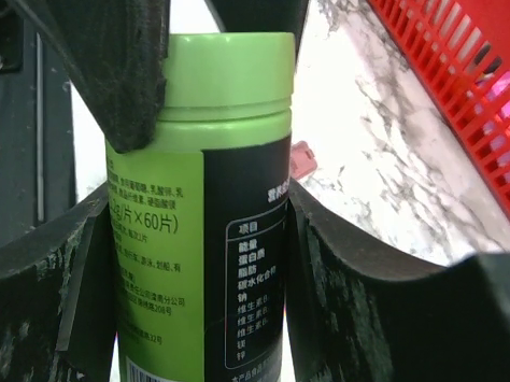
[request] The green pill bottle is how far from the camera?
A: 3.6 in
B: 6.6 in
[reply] A: 3.6 in
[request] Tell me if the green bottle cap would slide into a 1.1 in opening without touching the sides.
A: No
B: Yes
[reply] B: Yes
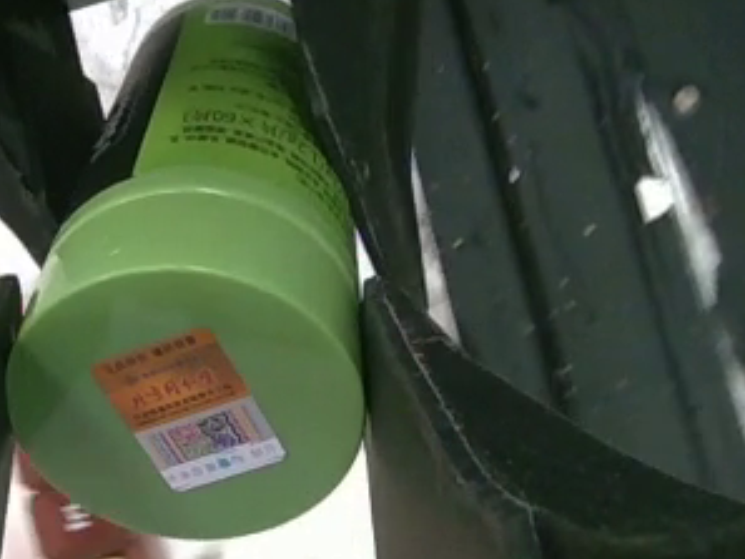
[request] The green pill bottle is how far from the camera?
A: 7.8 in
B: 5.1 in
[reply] B: 5.1 in
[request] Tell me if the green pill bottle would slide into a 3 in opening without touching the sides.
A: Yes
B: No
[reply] A: Yes
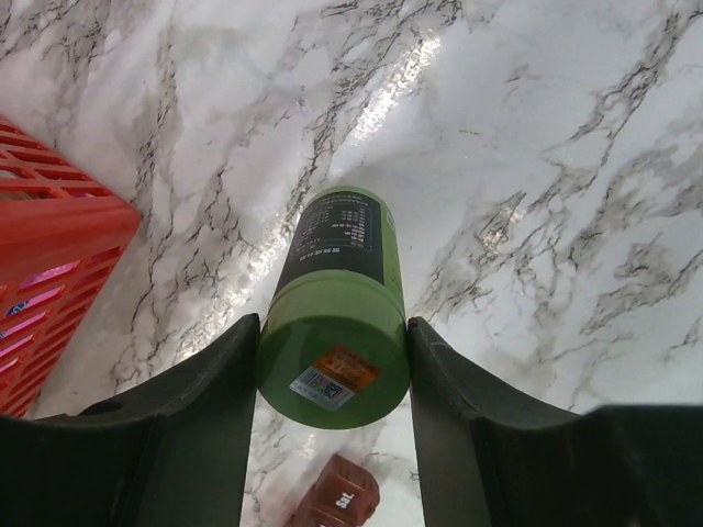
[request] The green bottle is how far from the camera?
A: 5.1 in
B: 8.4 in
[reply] A: 5.1 in
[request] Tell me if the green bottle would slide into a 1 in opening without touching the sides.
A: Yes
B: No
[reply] B: No
